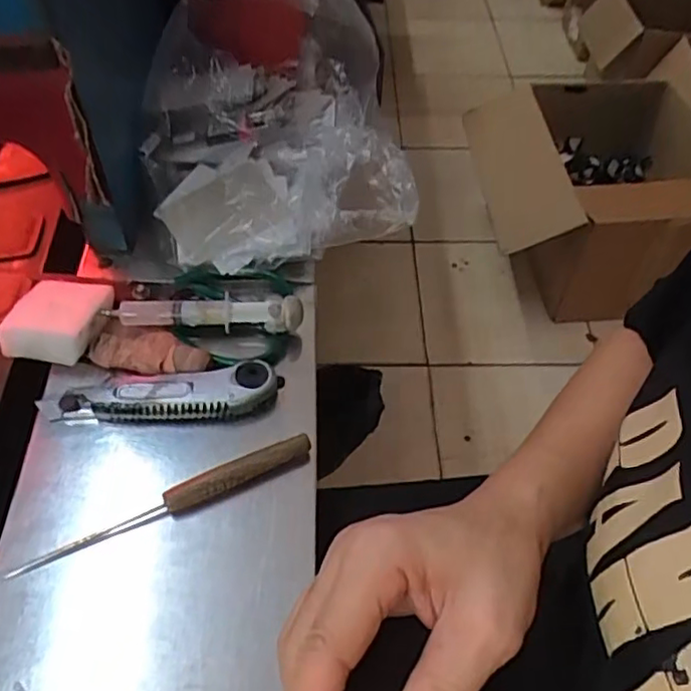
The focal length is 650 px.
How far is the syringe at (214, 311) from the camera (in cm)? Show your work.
Edge pixels: (102, 313), (303, 313)
True size across the line of sight ≈ 15.3 cm
Size in pixels = 303 − 102 = 201 px
Depth = focal length × true size / size in pixels = 650 × 15.3 / 201 = 49.5 cm
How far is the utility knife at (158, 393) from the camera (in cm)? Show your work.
Edge pixels: (41, 413), (282, 383)
True size across the line of sight ≈ 17.1 cm
Size in pixels = √((282 − 41)² + (413 − 383)²) = 243 px
Depth = focal length × true size / size in pixels = 650 × 17.1 / 243 = 45.7 cm
